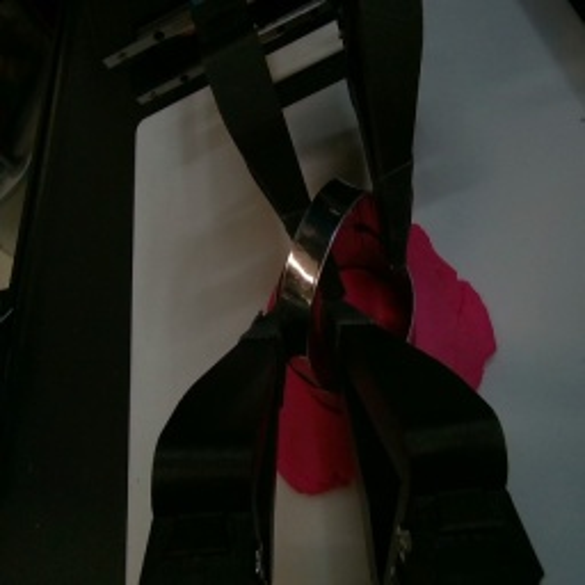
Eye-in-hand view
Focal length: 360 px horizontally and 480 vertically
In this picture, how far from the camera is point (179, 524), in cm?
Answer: 7.0cm from the camera.
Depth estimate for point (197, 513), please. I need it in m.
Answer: Close to 0.071m.
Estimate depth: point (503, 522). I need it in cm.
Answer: It's about 6.7cm away.
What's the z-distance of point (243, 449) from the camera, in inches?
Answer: It's about 2.9in away.
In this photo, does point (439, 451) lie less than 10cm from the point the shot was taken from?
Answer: Yes
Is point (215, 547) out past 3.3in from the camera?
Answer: No
